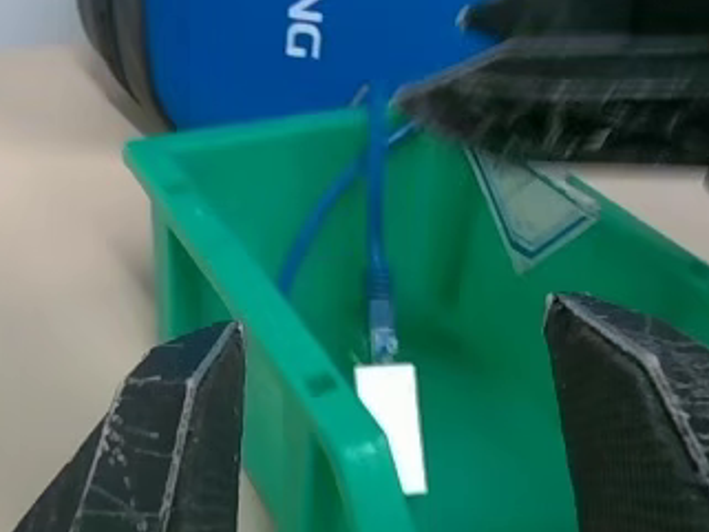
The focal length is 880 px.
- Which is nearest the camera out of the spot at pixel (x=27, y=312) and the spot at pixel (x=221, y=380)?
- The spot at pixel (x=221, y=380).
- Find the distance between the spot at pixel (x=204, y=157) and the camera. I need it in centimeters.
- About 26.8 cm.
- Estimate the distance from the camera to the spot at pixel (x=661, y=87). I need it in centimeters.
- About 18.0 cm.
